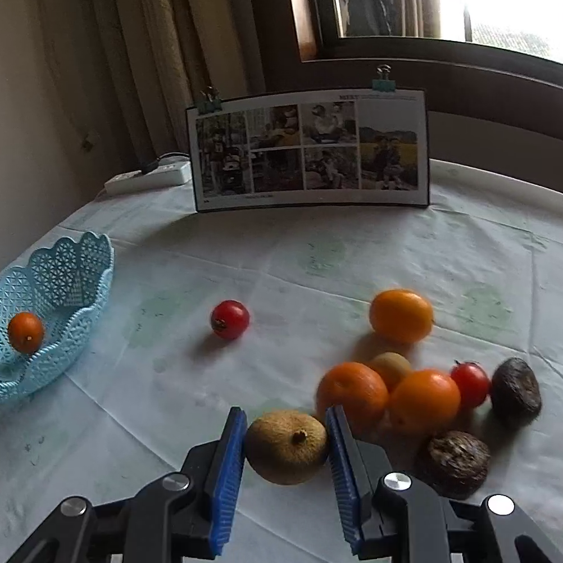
1. Always grabbing the rightmost remaining item in view, which of the dark brown wrinkled round fruit near column 453, row 461 or the red tomato near column 228, row 316 gets picked second?
The red tomato.
2. For an observer way out past the dark brown wrinkled round fruit near column 453, row 461 and the red tomato near column 228, row 316, facing the camera, which would be the foreground object, the dark brown wrinkled round fruit near column 453, row 461 or the red tomato near column 228, row 316?
The red tomato.
3. Splitting the image down the middle and listing items per half, on which half's list, right or left, does the dark brown wrinkled round fruit near column 453, row 461 not appear?
Left.
4. Scanning this photo from top to bottom, which of the red tomato near column 228, row 316 or the small tan fruit near column 284, row 443 do you reach last?
The small tan fruit.
5. If someone accidentally deleted half the image and the part of the blue lattice basket near column 63, row 284 survived, which half went, right or left?
Right.
